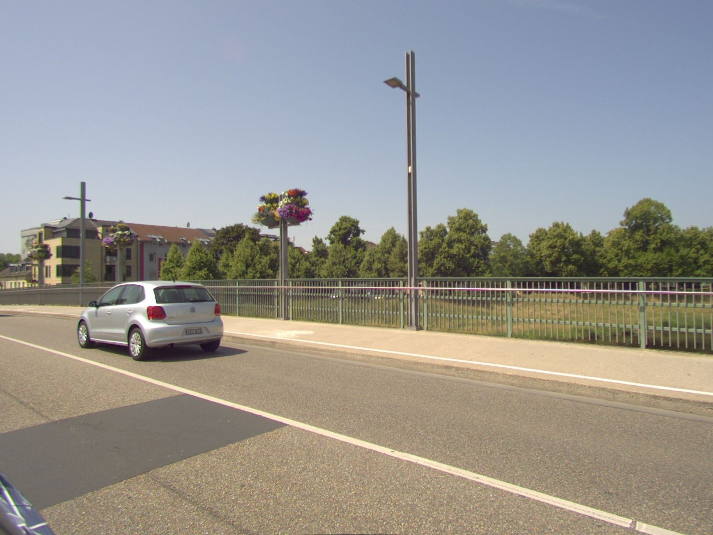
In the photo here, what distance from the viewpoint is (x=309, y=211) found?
45.4 feet

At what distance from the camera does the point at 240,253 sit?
200 ft

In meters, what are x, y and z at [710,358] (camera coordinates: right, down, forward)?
(5.74, 1.42, 7.24)

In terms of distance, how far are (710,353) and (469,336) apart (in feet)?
14.0

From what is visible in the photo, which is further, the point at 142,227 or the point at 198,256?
the point at 142,227

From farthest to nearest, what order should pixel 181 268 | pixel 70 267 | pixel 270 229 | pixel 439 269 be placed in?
pixel 439 269, pixel 70 267, pixel 181 268, pixel 270 229

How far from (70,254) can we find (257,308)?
62.7 meters

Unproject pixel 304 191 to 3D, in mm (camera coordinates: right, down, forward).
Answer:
(-1650, -2353, 14073)

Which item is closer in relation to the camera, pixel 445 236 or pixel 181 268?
pixel 181 268

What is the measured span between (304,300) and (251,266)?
4816 centimetres

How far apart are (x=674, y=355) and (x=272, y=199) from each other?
1138 centimetres

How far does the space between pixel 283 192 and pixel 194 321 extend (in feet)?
23.5

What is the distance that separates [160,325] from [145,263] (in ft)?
237

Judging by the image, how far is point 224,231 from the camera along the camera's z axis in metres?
73.4

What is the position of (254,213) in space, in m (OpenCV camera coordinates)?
(-3.42, -1.76, 14.87)

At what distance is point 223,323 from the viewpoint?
26.8ft

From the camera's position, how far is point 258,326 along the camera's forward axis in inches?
510

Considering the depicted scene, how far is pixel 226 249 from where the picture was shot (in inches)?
2747

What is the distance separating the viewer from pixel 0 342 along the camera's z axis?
10737 mm

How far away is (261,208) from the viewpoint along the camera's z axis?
1474 centimetres

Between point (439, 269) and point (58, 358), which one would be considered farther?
point (439, 269)

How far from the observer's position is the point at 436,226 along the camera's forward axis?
78.5m

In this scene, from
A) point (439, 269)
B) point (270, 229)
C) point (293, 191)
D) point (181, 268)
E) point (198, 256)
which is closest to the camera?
point (293, 191)
